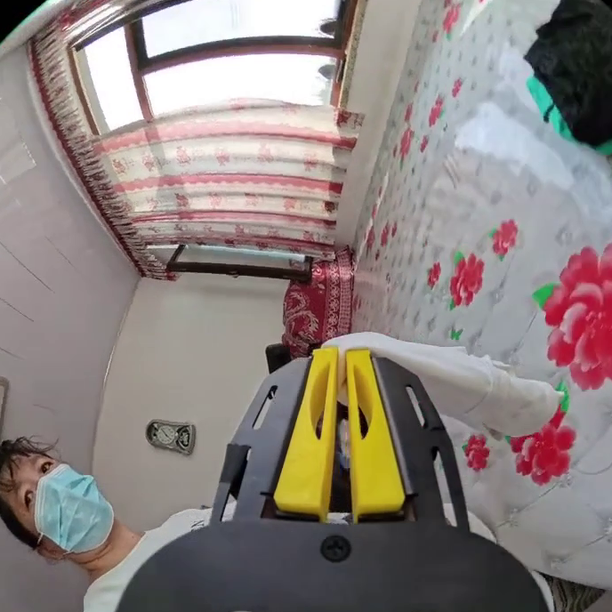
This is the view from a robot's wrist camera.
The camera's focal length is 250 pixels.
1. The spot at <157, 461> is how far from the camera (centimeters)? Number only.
197
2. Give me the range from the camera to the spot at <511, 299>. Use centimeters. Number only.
38
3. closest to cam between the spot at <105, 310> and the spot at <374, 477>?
spot at <374, 477>
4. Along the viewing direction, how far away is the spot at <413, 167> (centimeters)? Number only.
106
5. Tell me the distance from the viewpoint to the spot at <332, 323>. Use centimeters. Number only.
216
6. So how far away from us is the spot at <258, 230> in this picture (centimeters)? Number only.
231
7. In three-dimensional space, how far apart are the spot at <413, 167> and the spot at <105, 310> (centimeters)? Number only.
307
